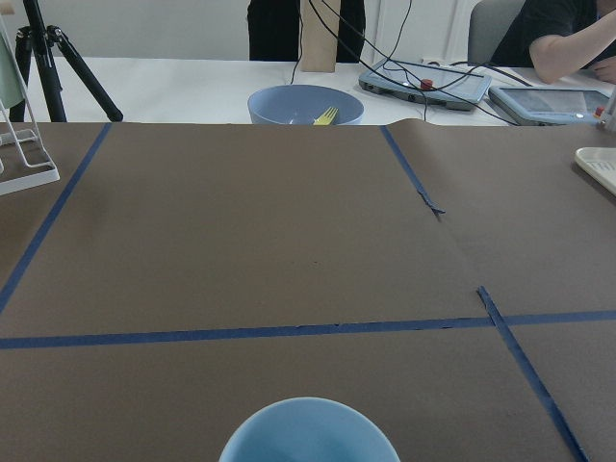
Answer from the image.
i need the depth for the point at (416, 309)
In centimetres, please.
Around 37.6 centimetres.
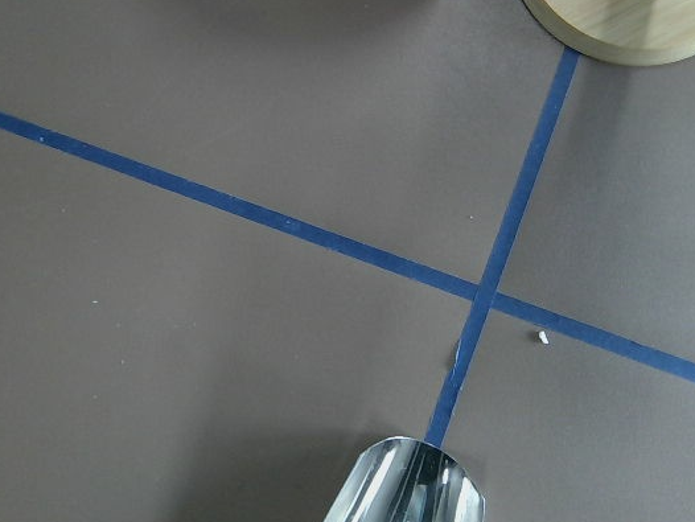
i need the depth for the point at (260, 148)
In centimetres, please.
Around 37.1 centimetres.
